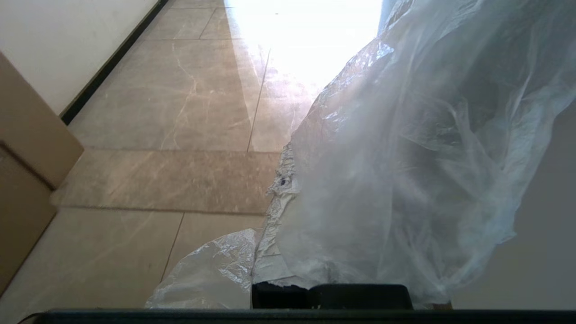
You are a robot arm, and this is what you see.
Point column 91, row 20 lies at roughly 128.1cm from the camera.
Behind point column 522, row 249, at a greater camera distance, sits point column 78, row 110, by 80.9cm.
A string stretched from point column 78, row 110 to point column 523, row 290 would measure 152.9cm.
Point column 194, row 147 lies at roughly 106.1cm from the camera.
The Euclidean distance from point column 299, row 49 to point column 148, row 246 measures 113.8cm.
